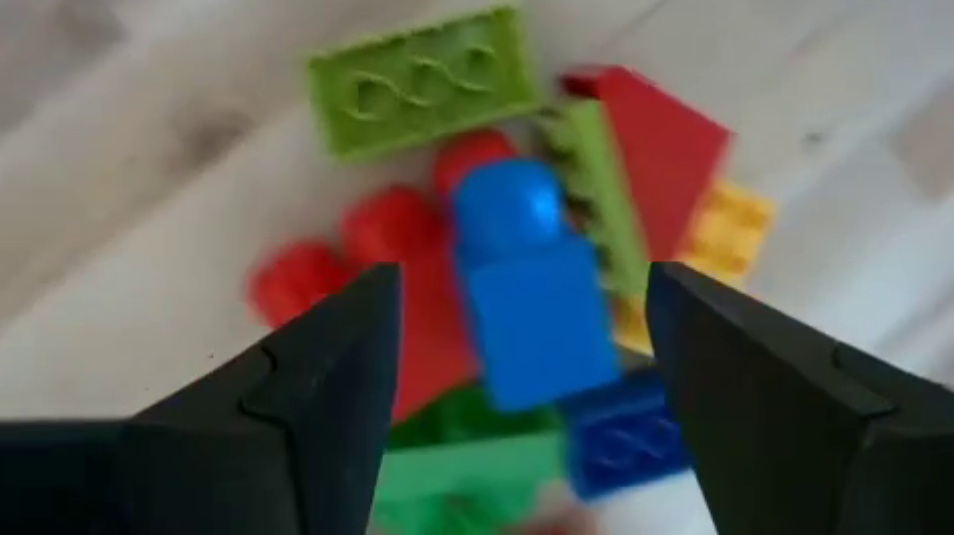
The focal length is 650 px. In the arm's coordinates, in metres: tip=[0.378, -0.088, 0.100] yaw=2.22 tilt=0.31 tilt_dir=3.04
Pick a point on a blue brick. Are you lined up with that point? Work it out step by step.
Blue brick: pixel (528, 284)
Going straight down, the gripper lands at: (468, 228)
Error right in the picture ≈ 0.014 m
Error up in the picture ≈ -0.013 m
Picture right, in the arm's axes = (cos(yaw), sin(yaw)) = (cos(2.22), sin(2.22)) = (-0.605, 0.797)
Picture up, in the arm's axes = (-sin(yaw), cos(yaw)) = (-0.797, -0.605)
Move = error right × picture right + error up × picture up = 0.014 × (-0.605, 0.797) + (-0.013) × (-0.797, -0.605) = (0.002, 0.019) m
New position = tip + move = (0.378, -0.088) + (0.002, 0.019) = (0.380, -0.069) m
Distance to move = √(0.002² + 0.019²) = 0.019 m
Lined up (within 0.02 m)? 0.019 < 0.02, so yes
